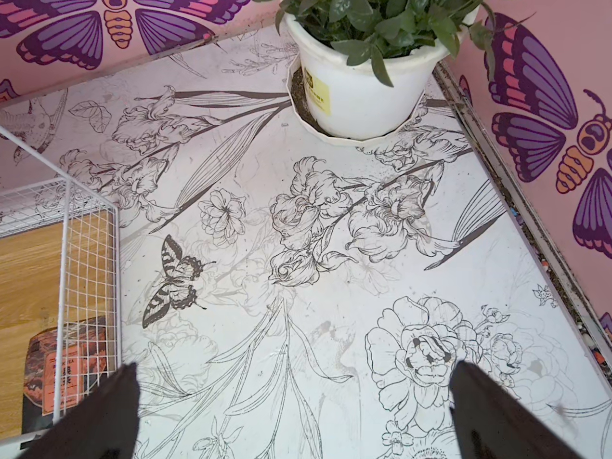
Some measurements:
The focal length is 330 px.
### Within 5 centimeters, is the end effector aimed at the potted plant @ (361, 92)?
no

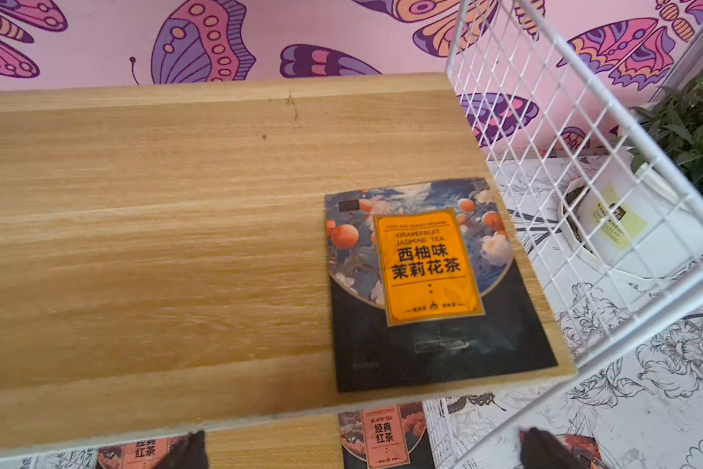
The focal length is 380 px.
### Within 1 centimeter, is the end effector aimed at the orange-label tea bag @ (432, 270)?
no

